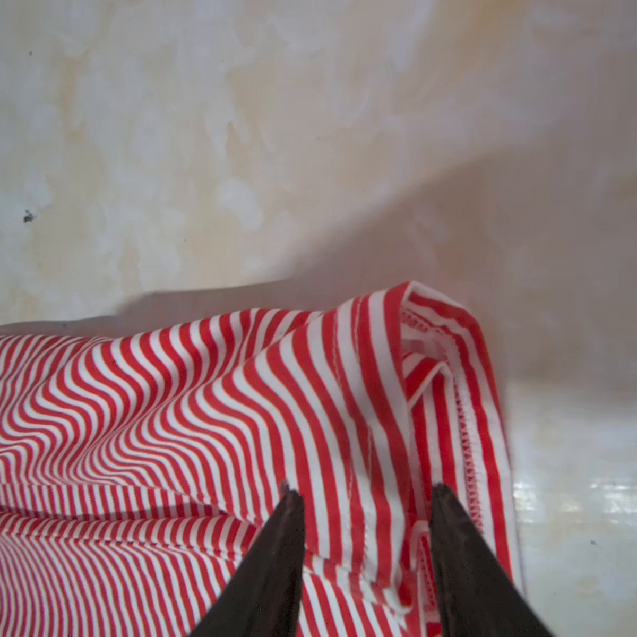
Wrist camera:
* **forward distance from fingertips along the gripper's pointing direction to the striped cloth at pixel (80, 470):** 7.5 centimetres
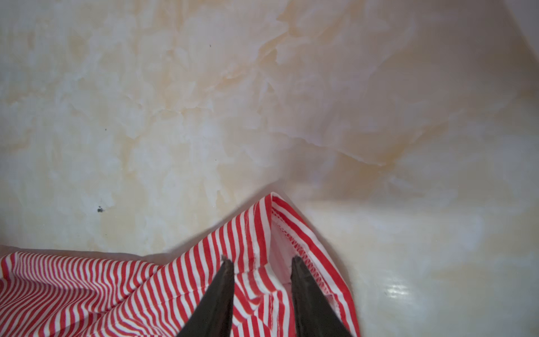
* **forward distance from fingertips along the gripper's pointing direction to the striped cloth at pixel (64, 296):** 6.8 centimetres
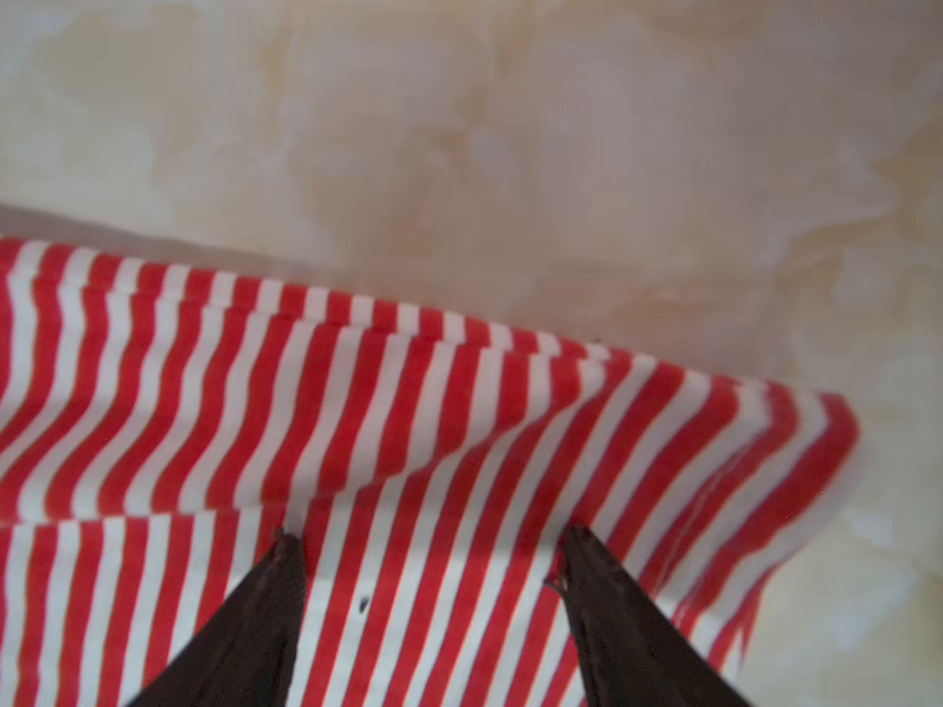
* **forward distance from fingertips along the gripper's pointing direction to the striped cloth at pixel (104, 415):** 0.8 centimetres
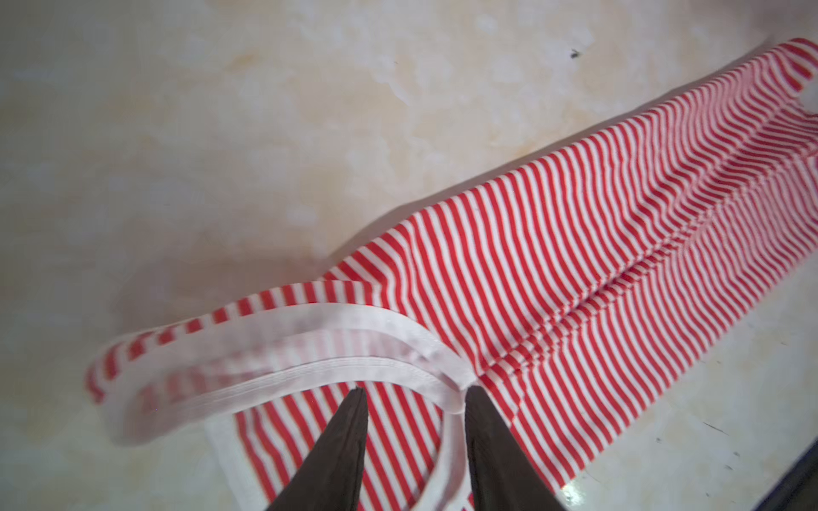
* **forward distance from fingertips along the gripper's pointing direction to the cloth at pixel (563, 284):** 10.9 centimetres
